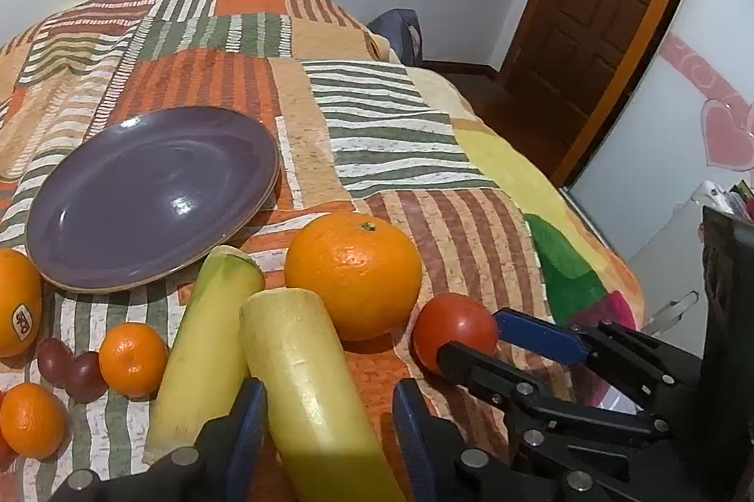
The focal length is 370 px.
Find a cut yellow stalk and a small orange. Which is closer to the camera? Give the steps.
Cut yellow stalk: pixel (206, 369), depth: about 13.3 cm
Small orange: pixel (358, 263), depth: about 15.7 cm
Compare the depths: 13.3 < 15.7
Closer: cut yellow stalk
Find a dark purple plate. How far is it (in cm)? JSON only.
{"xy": [160, 187], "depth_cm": 23.0}
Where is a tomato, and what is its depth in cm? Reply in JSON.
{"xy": [446, 318], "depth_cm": 17.1}
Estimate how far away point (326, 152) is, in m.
0.270
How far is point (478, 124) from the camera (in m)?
0.368
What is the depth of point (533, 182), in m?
0.339
